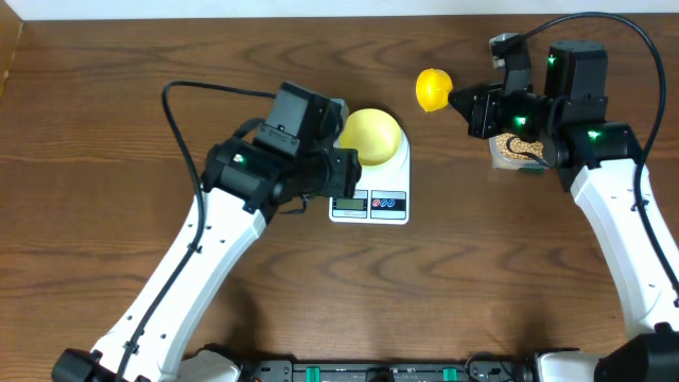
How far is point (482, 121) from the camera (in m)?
0.641
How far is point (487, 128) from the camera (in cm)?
64.7
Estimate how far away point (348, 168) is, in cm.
61.5
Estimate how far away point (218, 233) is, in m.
0.440
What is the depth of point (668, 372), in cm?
39.3
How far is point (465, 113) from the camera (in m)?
0.708
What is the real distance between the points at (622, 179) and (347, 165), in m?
0.303
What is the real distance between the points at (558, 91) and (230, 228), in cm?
40.5
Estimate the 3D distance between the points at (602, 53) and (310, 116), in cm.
32.5
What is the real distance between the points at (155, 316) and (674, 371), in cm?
43.0
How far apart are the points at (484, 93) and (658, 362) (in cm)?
36.4
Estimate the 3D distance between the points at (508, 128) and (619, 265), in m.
0.240
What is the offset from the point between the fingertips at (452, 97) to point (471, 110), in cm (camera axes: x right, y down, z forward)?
2.3, 2.4, -2.0
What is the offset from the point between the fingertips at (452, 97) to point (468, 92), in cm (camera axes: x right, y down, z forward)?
1.4, 0.1, -3.9
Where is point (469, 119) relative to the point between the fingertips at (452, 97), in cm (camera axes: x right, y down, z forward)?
1.6, 3.9, -3.5
